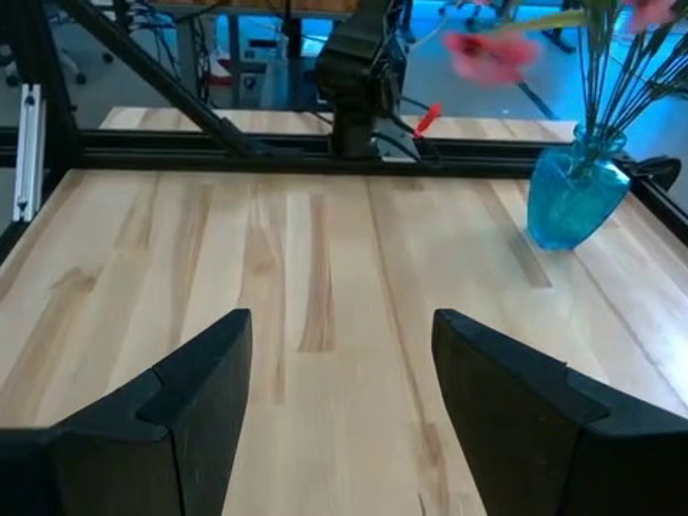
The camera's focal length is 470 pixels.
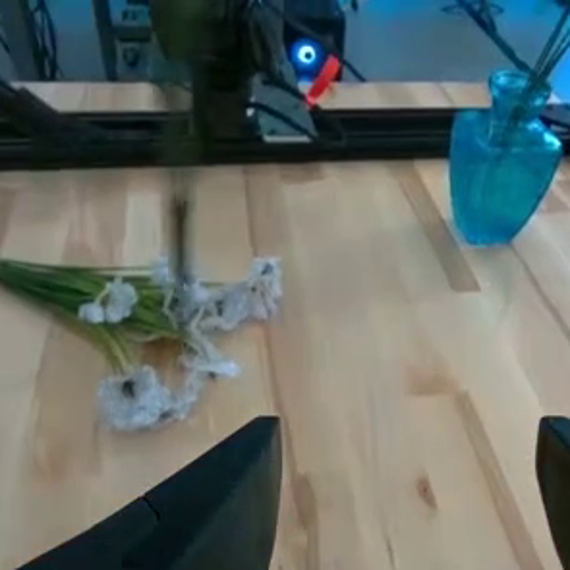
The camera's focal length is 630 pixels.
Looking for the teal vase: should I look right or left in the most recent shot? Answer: right
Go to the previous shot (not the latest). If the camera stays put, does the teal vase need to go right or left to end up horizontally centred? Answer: left
